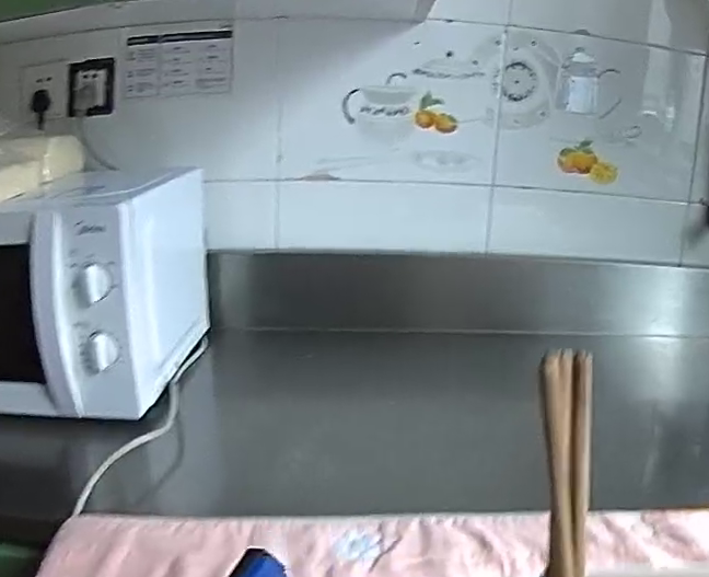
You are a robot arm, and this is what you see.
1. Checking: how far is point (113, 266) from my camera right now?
It's 69.0 cm away.
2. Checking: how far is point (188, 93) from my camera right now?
It's 99.6 cm away.
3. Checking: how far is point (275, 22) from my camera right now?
It's 96.5 cm away.
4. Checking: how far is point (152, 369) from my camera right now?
It's 77.4 cm away.
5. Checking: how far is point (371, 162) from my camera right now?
It's 101.9 cm away.
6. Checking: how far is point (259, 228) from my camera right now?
It's 105.2 cm away.
